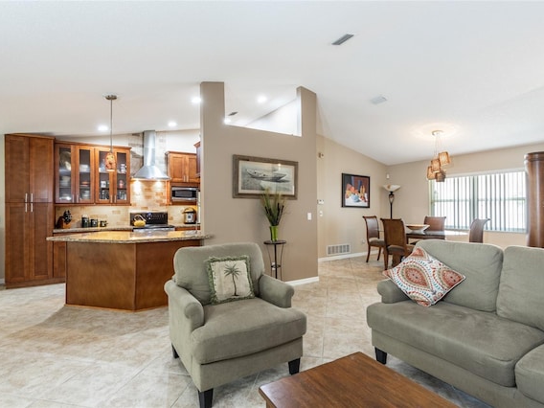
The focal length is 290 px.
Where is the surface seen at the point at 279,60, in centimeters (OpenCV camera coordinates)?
(9, -176, 360)

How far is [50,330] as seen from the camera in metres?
3.00

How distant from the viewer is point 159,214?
620cm

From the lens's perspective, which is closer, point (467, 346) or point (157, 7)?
point (467, 346)

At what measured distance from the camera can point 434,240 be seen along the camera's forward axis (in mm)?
2680

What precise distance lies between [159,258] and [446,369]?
126 inches

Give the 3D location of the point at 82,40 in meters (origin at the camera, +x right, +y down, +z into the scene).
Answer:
(-1.69, -1.46, 2.61)

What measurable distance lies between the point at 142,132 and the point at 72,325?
161 inches

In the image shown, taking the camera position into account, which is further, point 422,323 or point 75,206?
point 75,206

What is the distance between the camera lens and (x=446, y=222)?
23.0 ft

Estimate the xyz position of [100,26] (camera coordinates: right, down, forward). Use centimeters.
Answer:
(-144, -149, 245)

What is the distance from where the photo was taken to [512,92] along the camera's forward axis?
4.07 meters

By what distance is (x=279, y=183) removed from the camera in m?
4.70

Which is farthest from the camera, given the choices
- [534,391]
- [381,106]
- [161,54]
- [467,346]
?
[381,106]

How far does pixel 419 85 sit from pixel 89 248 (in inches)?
195

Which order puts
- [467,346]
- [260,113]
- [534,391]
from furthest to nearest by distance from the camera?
[260,113] → [467,346] → [534,391]

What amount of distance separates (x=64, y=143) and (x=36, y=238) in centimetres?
171

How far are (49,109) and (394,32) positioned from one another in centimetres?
446

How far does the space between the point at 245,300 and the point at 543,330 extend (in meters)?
2.01

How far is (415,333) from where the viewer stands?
1.98 metres

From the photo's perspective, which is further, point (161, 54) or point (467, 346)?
point (161, 54)

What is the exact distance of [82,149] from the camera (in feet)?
17.7

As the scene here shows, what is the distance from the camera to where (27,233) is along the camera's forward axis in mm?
4753
